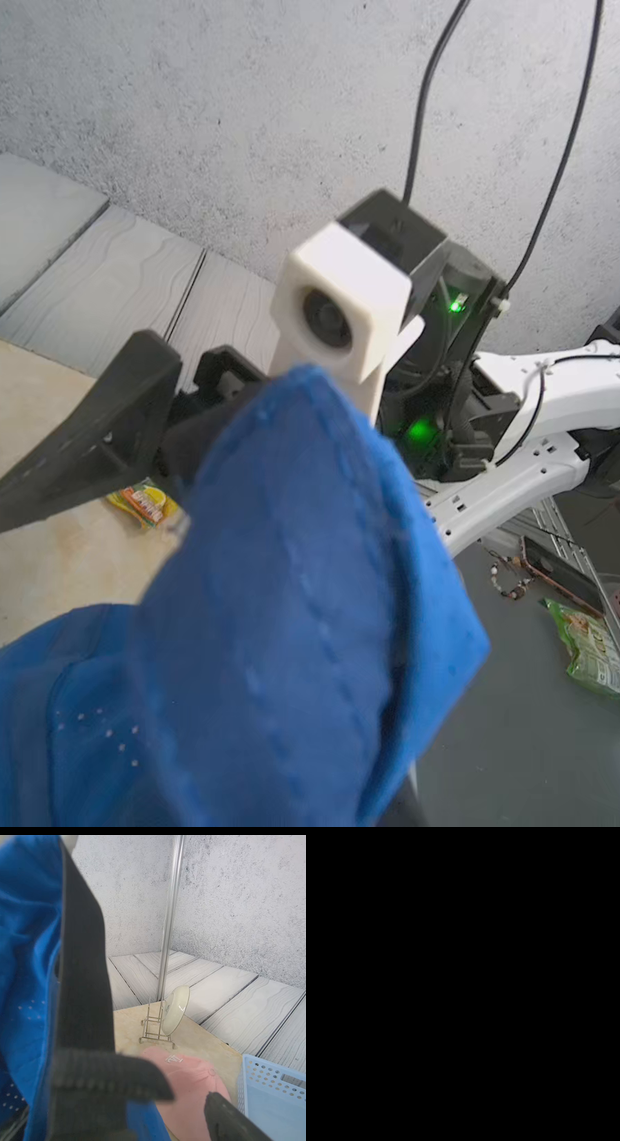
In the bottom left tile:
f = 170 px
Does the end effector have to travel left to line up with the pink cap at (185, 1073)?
No.

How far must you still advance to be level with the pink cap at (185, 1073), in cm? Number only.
20.3

